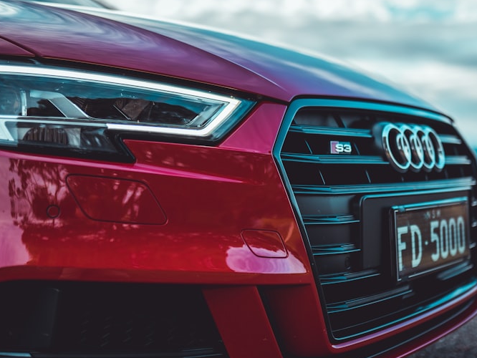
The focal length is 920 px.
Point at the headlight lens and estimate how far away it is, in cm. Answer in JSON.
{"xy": [69, 107], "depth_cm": 157.3}
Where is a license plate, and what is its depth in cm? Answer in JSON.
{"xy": [430, 236], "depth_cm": 206.4}
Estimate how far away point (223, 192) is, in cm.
160.5
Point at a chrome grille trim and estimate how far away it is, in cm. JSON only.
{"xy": [341, 210], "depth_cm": 181.0}
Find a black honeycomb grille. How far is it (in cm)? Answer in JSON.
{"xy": [87, 339], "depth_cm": 157.0}
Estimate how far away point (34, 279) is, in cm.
149.3
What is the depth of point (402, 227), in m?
1.94
